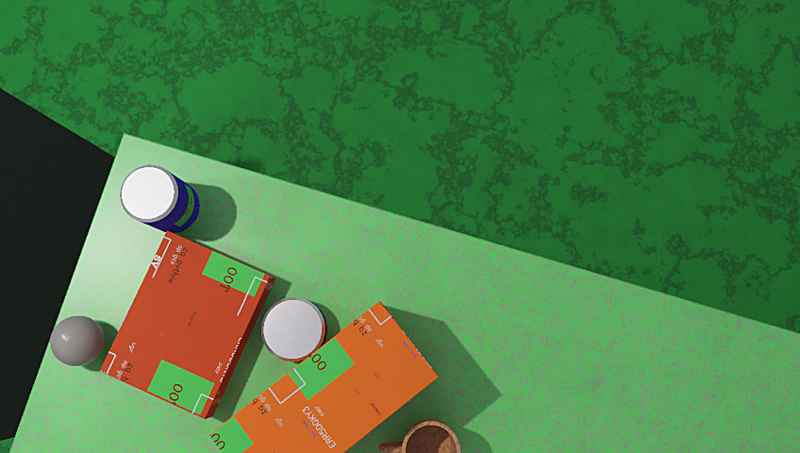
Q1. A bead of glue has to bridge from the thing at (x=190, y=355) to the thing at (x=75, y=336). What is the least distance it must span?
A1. Approx. 0.014 m

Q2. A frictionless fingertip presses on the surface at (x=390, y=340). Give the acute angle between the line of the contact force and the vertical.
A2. Approx. 0 degrees

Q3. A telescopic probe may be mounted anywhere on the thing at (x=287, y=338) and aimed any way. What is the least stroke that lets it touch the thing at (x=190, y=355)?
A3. Approx. 0.013 m

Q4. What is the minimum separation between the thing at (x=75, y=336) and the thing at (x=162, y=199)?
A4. Approx. 0.145 m

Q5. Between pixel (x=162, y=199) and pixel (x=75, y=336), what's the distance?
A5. Approx. 0.214 m

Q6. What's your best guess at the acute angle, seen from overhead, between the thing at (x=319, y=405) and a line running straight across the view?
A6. Approx. 38 degrees

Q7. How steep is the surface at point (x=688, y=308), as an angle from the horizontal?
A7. Approx. 0 degrees

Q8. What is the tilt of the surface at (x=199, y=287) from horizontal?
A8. Approx. 0 degrees

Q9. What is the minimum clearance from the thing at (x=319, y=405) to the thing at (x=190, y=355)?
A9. Approx. 0.029 m

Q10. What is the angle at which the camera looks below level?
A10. Approx. 82 degrees

